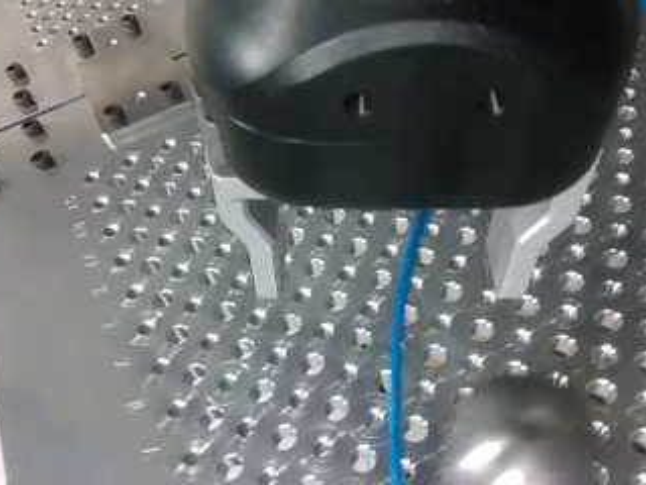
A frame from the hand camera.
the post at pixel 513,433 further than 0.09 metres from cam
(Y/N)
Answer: Y
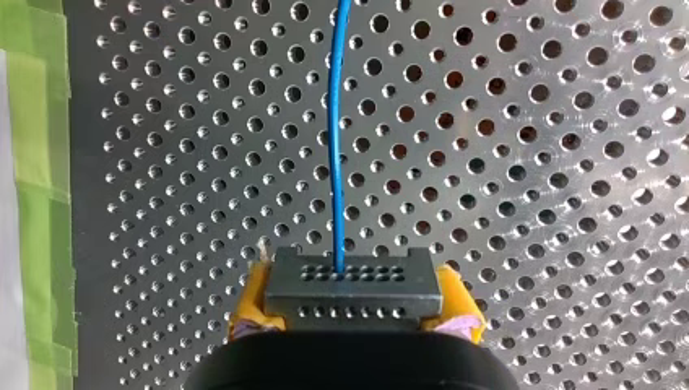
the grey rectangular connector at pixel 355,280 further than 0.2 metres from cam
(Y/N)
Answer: N
